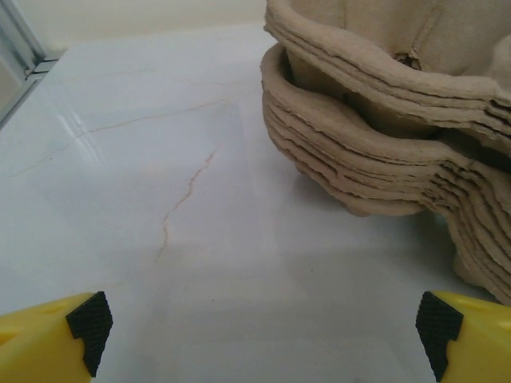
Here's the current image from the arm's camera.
> What is the separation between the fingertips and the carriers near x=383, y=120?
Approx. 0.078 m
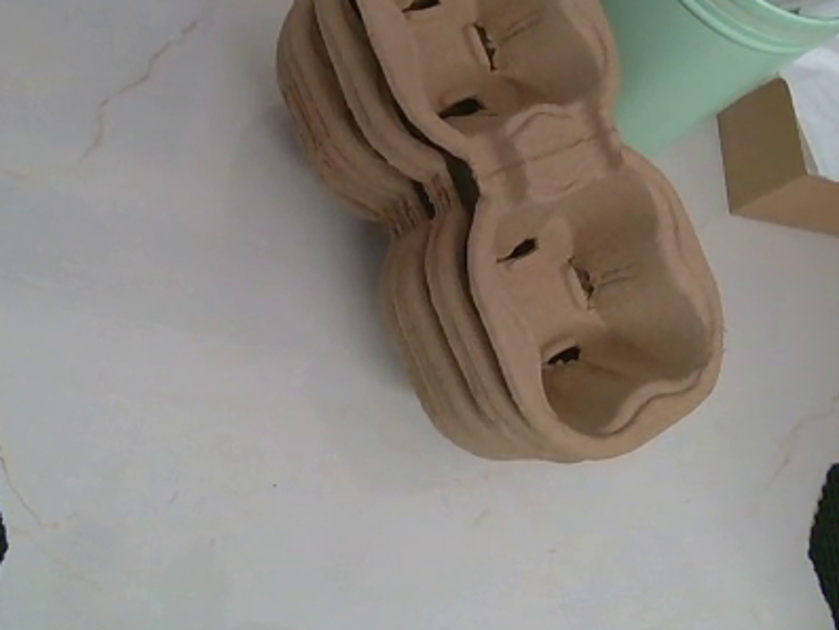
> What is the separation between the fingertips and the cardboard cup carriers near x=504, y=176?
Approx. 0.208 m
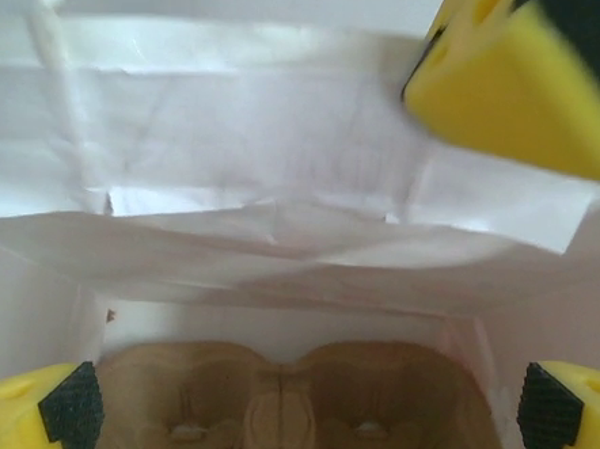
> What is the separation between the fingertips and the brown cup carrier near x=204, y=442?
Approx. 0.231 m
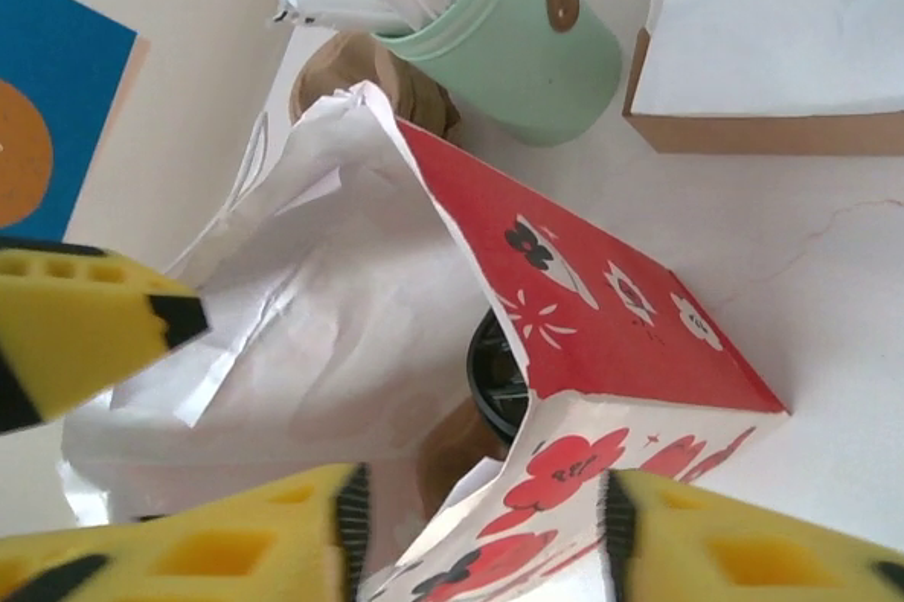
> What is the separation between the fingertips and the cardboard box near x=804, y=51?
Approx. 0.311 m
